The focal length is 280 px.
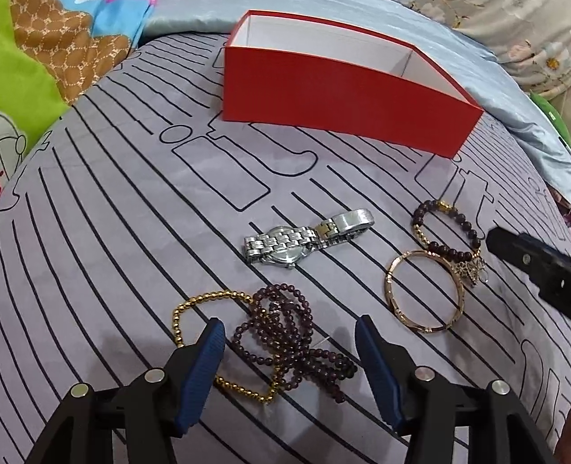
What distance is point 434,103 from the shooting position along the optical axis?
0.187 m

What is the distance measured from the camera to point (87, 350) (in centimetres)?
10.2

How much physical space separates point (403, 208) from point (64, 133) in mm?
297

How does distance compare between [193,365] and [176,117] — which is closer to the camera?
[193,365]

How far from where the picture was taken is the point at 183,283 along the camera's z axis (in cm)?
13.3

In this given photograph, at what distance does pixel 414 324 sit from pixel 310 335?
0.062 m

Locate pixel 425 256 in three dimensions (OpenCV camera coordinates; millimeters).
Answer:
(94, 15, 167)

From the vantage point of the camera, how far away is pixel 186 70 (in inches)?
10.16

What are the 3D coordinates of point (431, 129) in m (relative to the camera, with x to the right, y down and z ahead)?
(0.130, -0.094, 0.210)

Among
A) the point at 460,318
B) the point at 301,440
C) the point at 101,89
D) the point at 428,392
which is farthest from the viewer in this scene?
the point at 101,89

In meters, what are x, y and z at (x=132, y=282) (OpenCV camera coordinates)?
(-0.081, 0.026, 0.127)

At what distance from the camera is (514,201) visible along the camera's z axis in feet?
0.750

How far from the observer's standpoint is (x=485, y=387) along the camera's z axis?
11.9cm

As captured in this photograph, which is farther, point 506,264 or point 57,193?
point 506,264

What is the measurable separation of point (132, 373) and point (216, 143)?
160 millimetres

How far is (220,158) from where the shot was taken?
0.183 meters

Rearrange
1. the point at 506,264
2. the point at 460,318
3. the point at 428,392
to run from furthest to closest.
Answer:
1. the point at 506,264
2. the point at 460,318
3. the point at 428,392

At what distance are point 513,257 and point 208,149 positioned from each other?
0.216 m

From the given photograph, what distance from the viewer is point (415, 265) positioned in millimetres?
162

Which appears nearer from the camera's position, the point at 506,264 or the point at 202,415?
the point at 202,415

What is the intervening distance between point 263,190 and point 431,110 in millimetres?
159

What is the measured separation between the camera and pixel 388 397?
0.070 metres

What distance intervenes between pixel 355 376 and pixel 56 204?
8.52 inches
